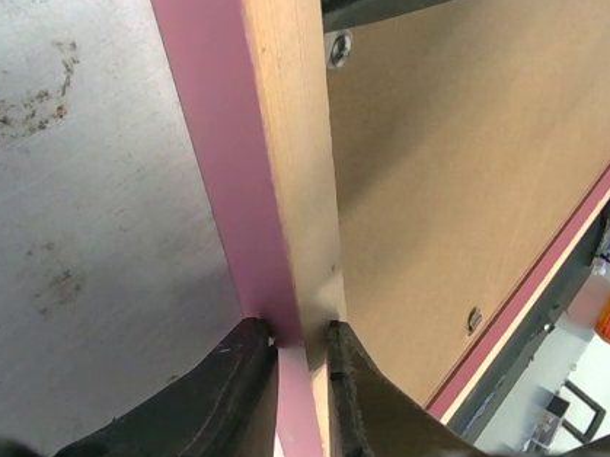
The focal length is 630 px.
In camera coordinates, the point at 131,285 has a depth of 0.117 metres.
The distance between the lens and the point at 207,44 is 0.093 metres.
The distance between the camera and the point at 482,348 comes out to 0.318 metres.
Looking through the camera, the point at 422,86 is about 0.163 metres away.
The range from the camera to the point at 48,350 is 0.108 metres.
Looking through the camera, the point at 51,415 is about 0.115 metres away.
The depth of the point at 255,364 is 0.113 metres.
